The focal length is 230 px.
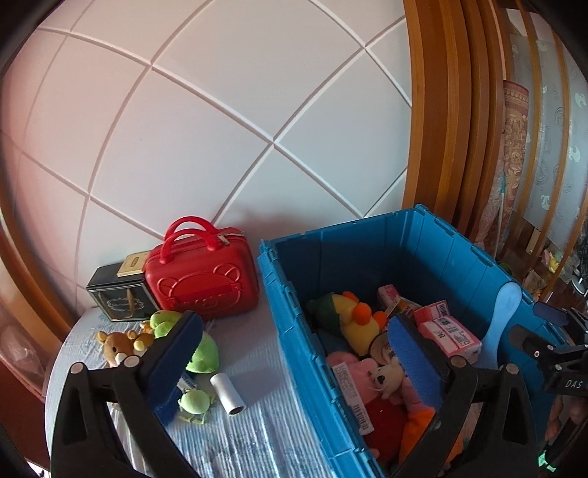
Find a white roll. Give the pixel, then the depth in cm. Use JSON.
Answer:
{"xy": [228, 393], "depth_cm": 41.5}

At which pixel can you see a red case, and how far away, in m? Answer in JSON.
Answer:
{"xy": [202, 283], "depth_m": 0.540}

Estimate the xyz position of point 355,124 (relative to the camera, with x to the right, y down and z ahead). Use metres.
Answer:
(0.185, -0.373, 0.589)

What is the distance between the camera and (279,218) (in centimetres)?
70.5

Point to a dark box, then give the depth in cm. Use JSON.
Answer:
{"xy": [118, 294], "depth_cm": 54.2}

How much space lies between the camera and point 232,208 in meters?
0.645

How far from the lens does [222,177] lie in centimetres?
58.5

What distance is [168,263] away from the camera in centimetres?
50.1

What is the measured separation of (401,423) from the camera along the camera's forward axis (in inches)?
9.27

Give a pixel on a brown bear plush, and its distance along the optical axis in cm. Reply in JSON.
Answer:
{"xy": [121, 342], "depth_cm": 44.0}

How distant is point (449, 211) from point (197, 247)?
0.845 m

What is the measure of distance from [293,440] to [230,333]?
0.347 m

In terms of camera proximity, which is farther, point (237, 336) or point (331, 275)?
point (237, 336)

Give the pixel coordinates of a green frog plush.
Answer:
(199, 349)

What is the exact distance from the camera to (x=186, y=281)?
1.713 ft

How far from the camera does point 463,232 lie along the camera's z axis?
2.559 ft

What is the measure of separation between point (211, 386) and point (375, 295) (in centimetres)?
50.5

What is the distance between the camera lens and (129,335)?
0.442 metres

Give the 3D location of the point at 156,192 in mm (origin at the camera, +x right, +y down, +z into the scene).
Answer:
(-393, -161, 548)

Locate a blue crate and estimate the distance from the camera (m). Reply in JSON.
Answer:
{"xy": [290, 313], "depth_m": 0.290}

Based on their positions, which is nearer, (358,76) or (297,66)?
(297,66)

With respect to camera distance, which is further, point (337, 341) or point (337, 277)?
point (337, 277)

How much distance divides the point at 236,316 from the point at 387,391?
495 millimetres
